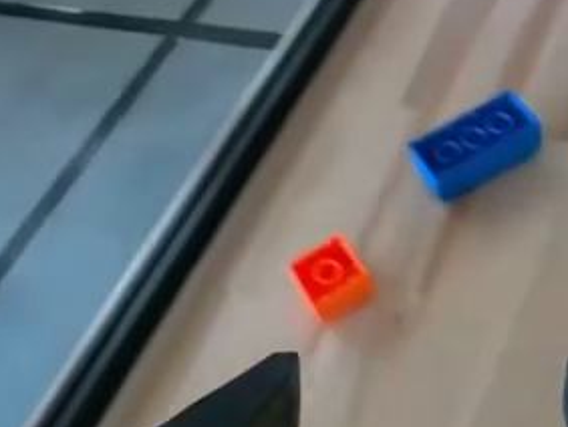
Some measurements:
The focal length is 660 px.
is the blue block near 484,144 over 18mm wide Answer: yep
Tell me the distance from the camera to the small orange-red block near 335,285. Answer: I'd say 322mm.
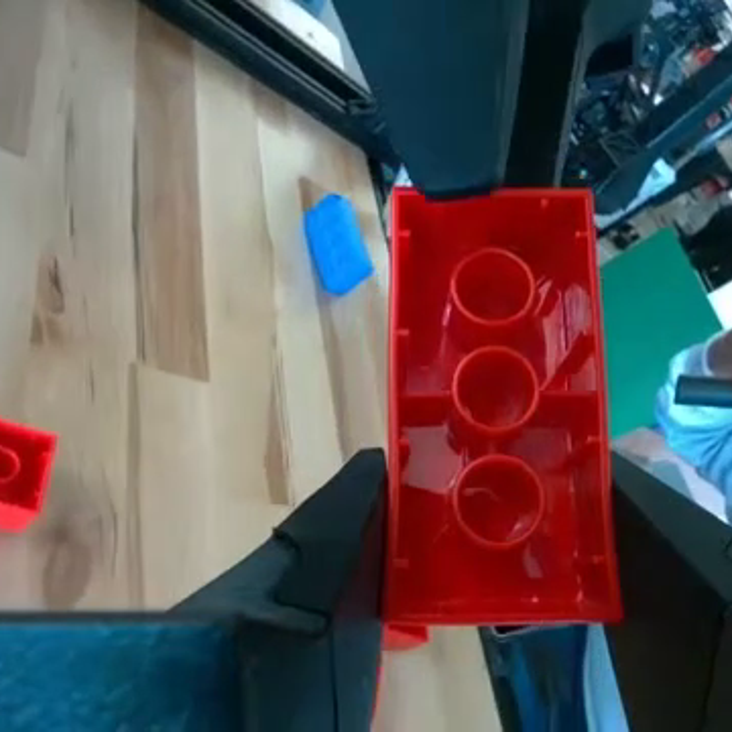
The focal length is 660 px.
Tell me the distance from the camera to the blue block near 336,245. Answer: I'd say 472mm.
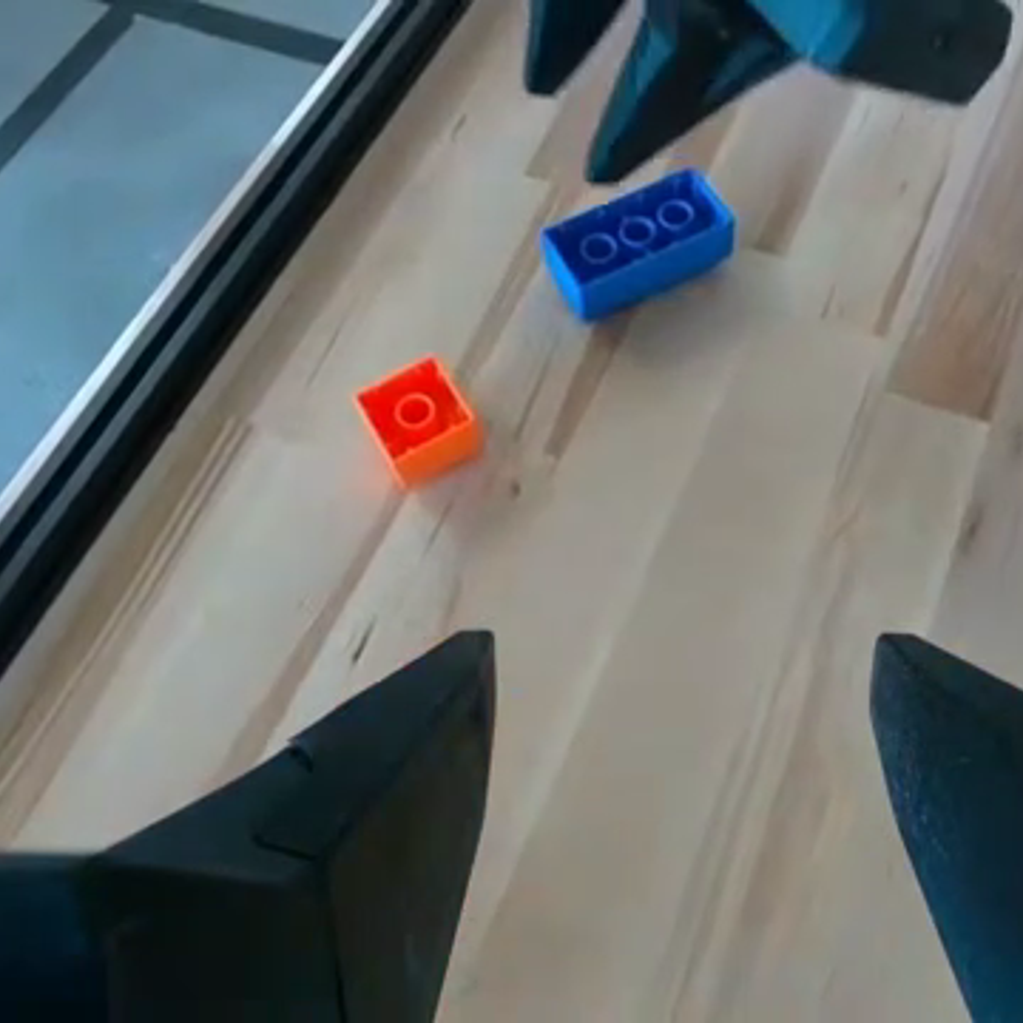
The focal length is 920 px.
Tell me the distance from the camera to the small orange-red block near 421,421. Answer: I'd say 317mm.
